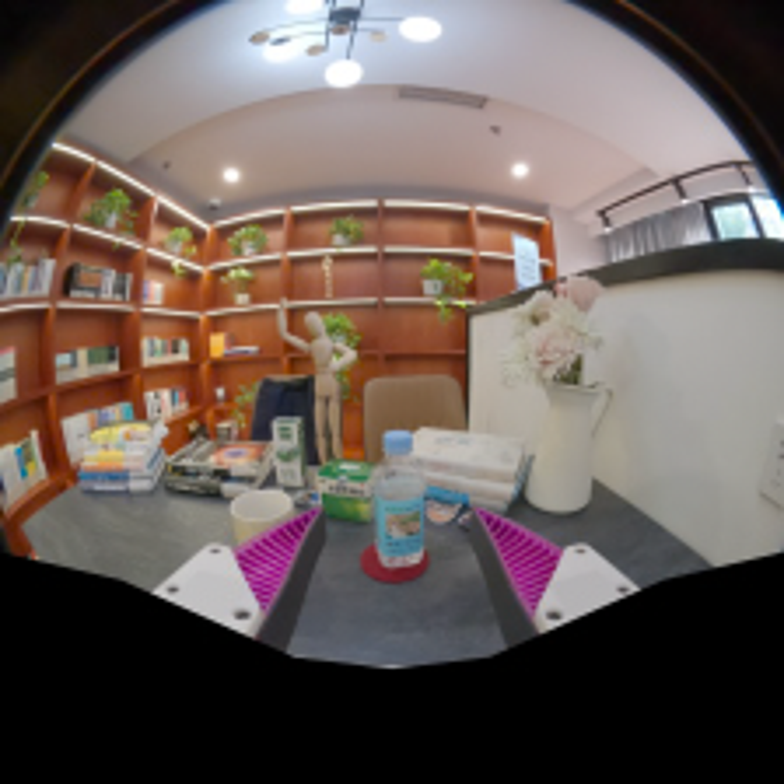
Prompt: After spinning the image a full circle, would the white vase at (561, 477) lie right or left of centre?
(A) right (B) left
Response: (A)

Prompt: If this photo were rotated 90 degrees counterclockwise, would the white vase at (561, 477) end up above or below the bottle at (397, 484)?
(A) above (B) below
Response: (A)

